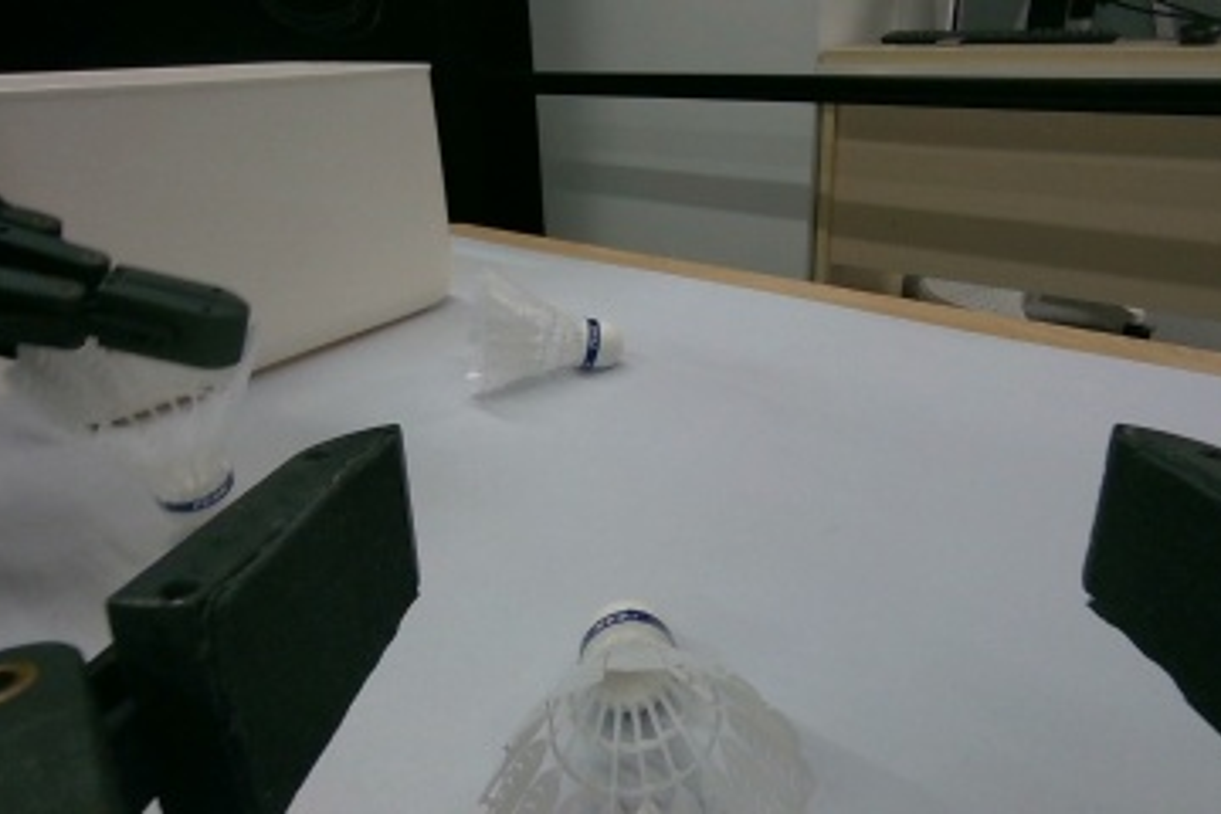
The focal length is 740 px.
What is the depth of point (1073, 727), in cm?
18.7
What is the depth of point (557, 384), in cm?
38.2
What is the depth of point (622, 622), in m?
0.19
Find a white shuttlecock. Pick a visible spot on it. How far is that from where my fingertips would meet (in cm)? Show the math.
Where the fingertips would meet: pixel (742, 449), depth ~ 11.2 cm
White shuttlecock: pixel (534, 340), depth ~ 37.1 cm
Forward = object depth - fingertip depth = 37.1 - 11.2 = 25.9 cm
Right of the fingertips ~ -8.4 cm
Down from the fingertips ~ -3.9 cm
Total distance = sqrt(forward**2 + right**2 + down**2) = sqrt(25.9**2 + (-8.4)**2 + (-3.9)**2) = 27.5 cm
